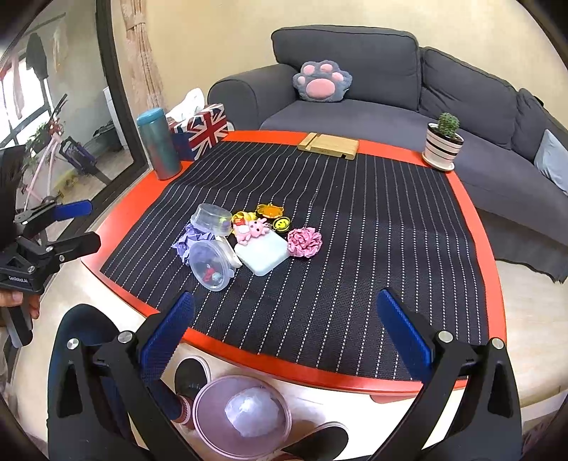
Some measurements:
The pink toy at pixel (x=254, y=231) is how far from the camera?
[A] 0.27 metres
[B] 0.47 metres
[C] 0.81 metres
A
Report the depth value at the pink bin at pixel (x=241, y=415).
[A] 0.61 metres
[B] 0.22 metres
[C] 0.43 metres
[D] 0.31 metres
C
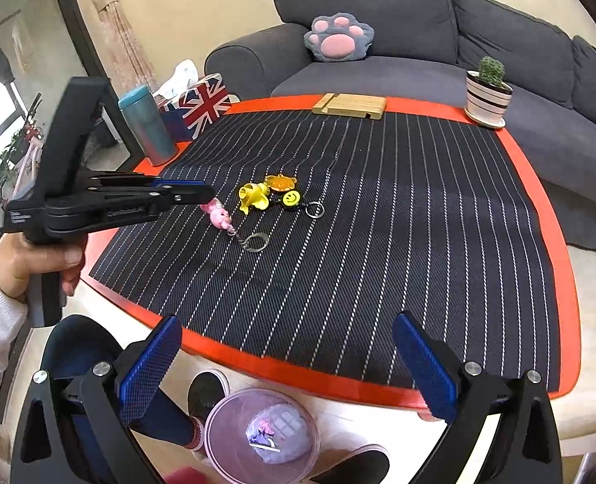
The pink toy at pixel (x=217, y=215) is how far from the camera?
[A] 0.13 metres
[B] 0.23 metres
B
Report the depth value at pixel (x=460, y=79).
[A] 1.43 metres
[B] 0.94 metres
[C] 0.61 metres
C
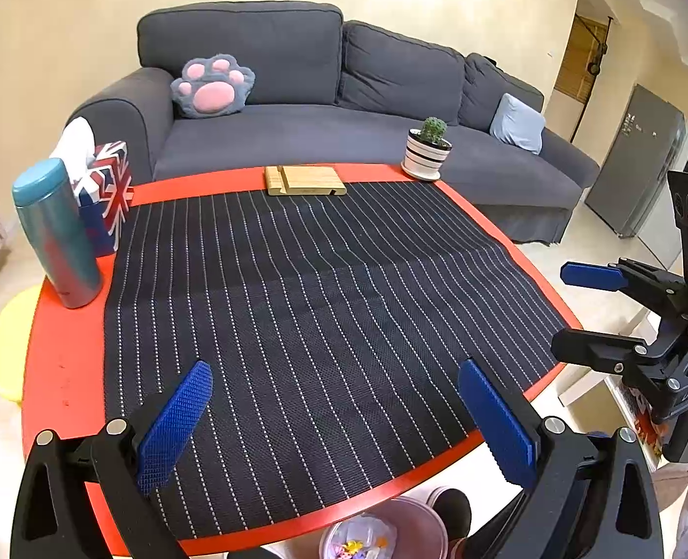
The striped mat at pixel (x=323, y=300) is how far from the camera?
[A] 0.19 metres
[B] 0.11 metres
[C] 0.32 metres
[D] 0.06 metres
C
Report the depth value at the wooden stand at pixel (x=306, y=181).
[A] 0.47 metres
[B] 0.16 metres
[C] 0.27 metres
A
